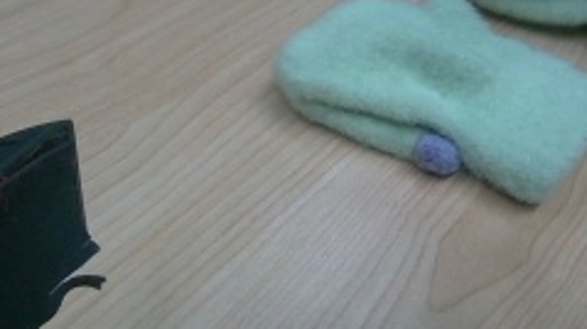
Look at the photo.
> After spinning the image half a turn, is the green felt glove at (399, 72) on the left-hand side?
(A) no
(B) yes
(B)
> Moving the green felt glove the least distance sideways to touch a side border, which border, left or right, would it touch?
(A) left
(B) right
(B)
